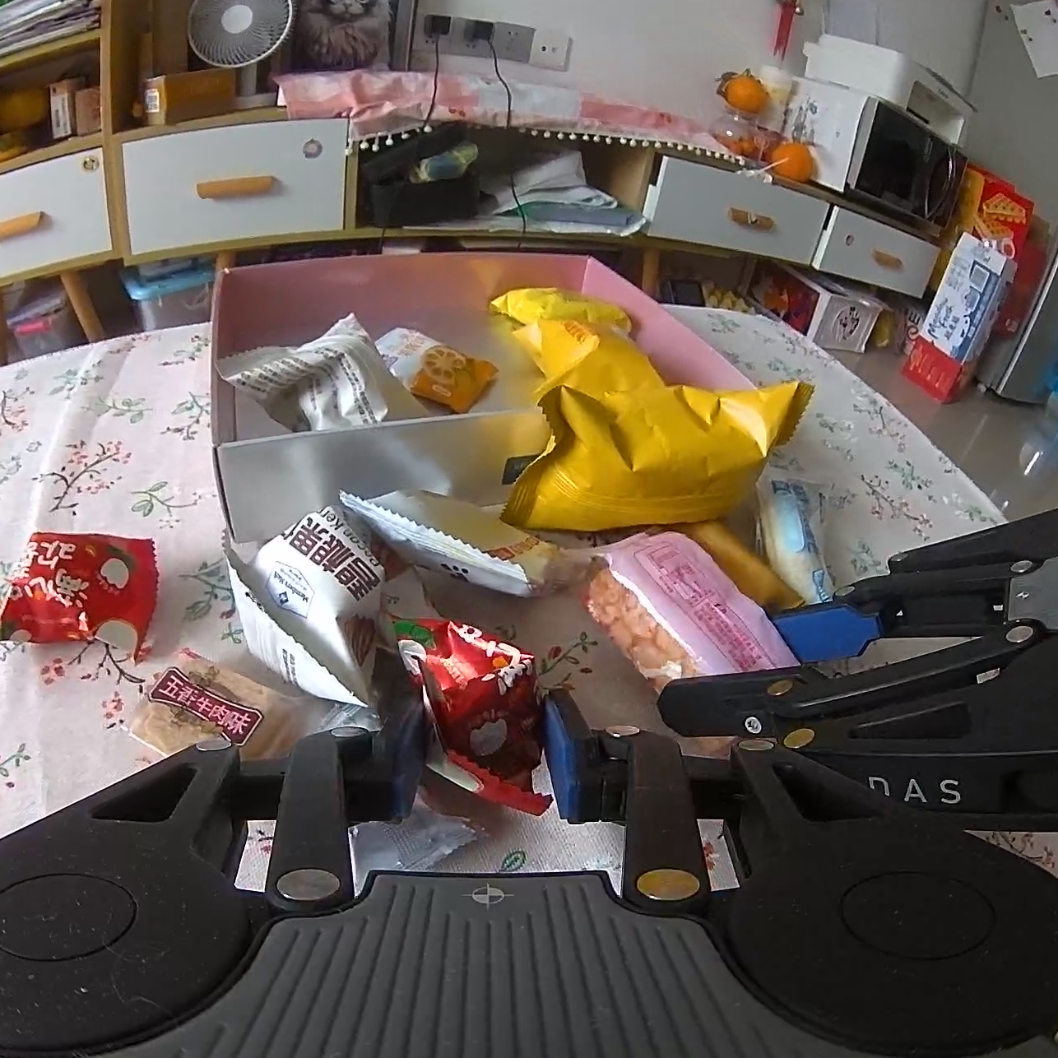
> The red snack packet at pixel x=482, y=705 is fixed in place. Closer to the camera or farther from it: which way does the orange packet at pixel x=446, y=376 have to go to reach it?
closer
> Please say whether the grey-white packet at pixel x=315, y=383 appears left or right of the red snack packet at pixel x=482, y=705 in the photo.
left
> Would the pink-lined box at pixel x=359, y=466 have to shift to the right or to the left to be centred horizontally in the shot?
right
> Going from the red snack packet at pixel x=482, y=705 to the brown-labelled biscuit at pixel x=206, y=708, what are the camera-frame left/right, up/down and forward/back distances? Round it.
8 centimetres left, 1 centimetre down and 2 centimetres forward
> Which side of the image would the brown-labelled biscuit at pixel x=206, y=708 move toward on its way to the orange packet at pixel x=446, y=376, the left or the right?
right
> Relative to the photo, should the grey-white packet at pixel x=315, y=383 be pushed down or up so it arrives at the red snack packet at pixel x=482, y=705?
down
